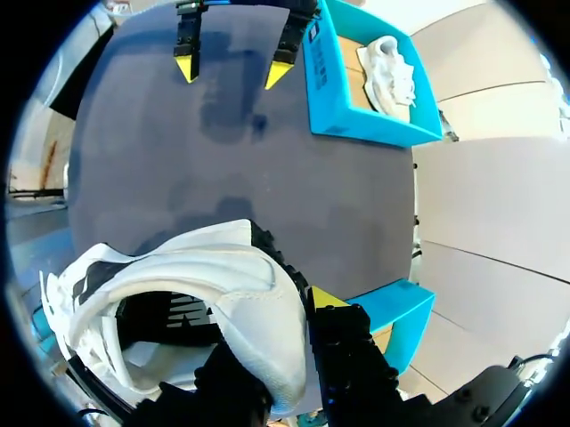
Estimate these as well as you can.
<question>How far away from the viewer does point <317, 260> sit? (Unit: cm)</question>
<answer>40.5 centimetres.</answer>
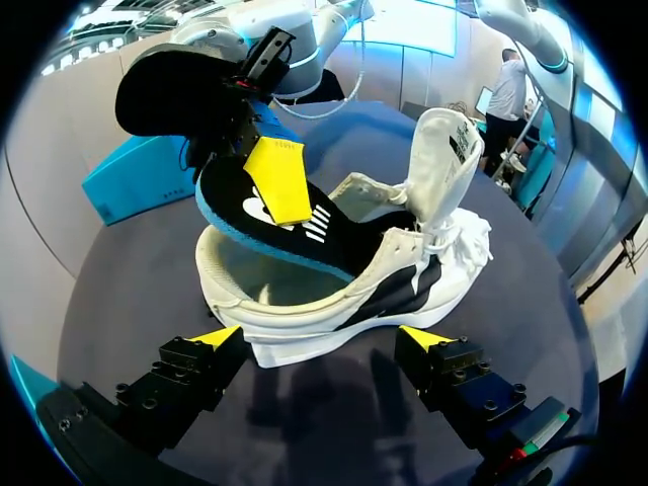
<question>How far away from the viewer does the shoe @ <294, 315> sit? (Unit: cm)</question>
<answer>11.5 centimetres.</answer>
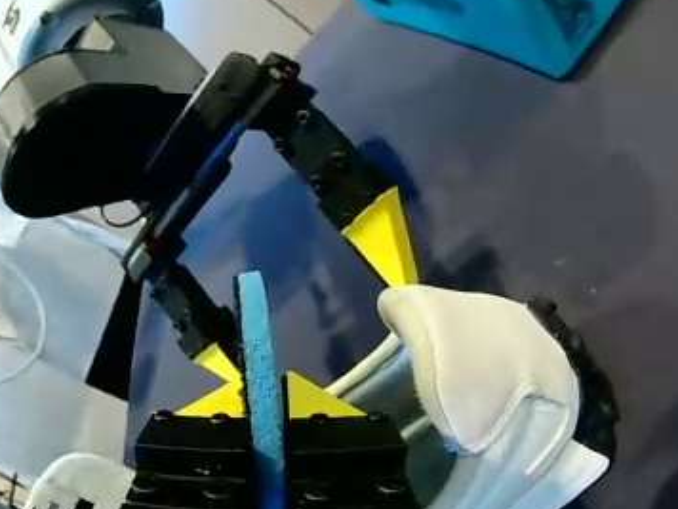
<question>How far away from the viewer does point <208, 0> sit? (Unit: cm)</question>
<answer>141.3 centimetres.</answer>
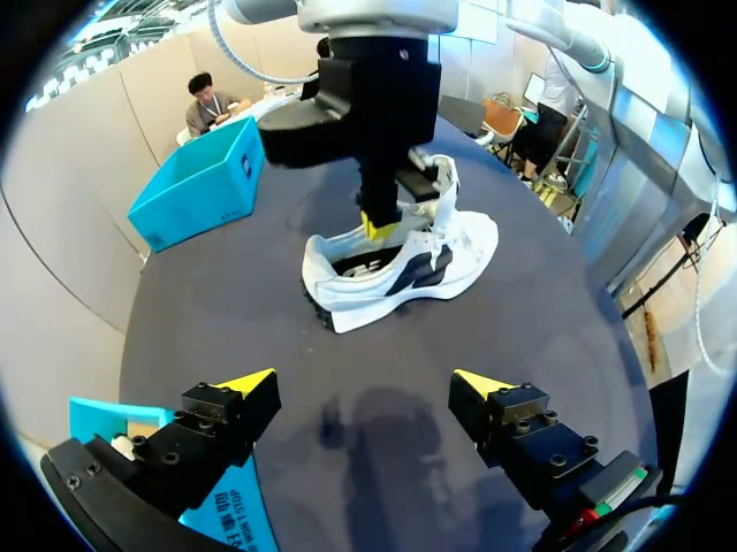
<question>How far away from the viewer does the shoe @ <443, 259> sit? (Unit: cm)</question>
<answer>27.8 centimetres.</answer>
